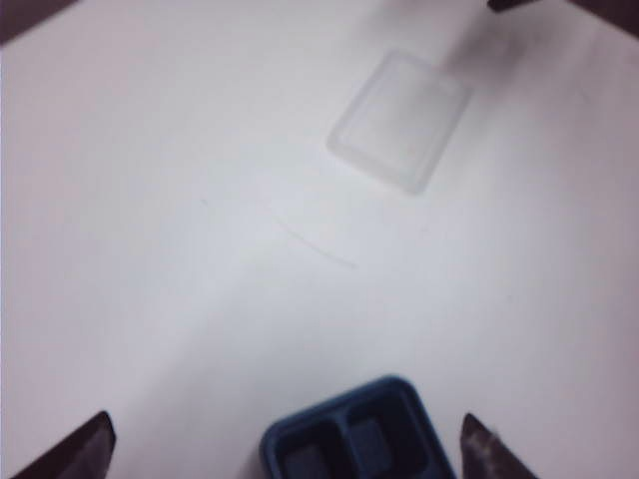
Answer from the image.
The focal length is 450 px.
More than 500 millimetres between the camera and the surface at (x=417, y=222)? No
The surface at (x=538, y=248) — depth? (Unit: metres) 0.274 metres
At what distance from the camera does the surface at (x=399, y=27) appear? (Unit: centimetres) 35.5 centimetres
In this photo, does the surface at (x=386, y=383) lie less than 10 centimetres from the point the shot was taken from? No
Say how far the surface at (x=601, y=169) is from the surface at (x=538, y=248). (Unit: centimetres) 10.0 centimetres
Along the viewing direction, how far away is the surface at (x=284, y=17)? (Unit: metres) 0.330 metres
